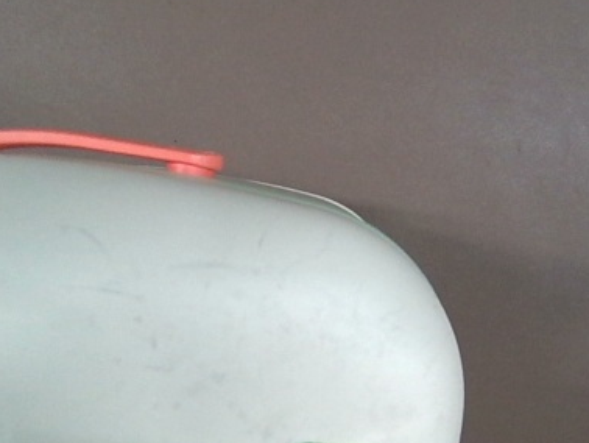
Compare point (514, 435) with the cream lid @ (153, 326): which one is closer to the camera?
The cream lid @ (153, 326), I think.

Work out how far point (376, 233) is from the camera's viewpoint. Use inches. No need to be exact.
7 inches or so.

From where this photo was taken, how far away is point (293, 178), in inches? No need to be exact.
Maybe 13 inches.

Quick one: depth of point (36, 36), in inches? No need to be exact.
Roughly 13 inches.

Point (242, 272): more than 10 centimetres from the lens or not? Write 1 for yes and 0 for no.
1

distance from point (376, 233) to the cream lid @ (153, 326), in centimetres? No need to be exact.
It's about 6 centimetres.

